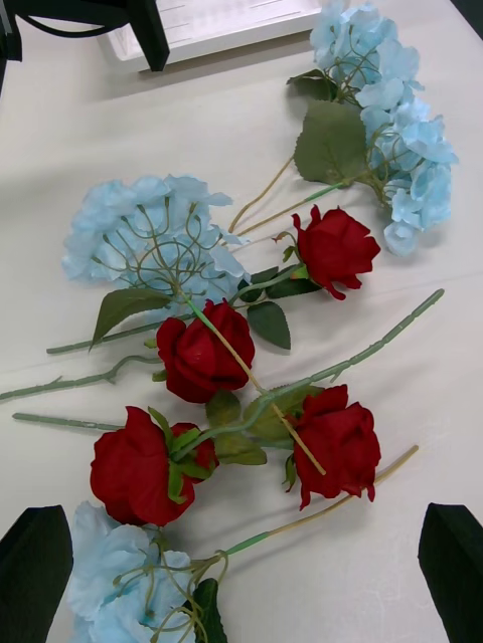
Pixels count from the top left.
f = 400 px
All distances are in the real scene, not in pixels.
- point-to-point distance the spot at pixel (443, 175)–the spot at pixel (52, 528): 41 centimeters
- the spot at pixel (156, 480) to the spot at pixel (167, 141) dist: 44 centimeters
- the spot at pixel (443, 175) z distance from camera: 37 centimeters
- depth order the spot at pixel (123, 495) vs the spot at pixel (52, 528) - farther: the spot at pixel (123, 495)
- the spot at pixel (320, 592) to the spot at pixel (123, 495) straight line: 16 centimeters
- less depth (the spot at pixel (455, 337) vs the spot at pixel (167, 141)): the spot at pixel (455, 337)
- camera depth of the spot at pixel (156, 480): 28 centimeters
- depth to the spot at pixel (320, 592): 29 centimeters
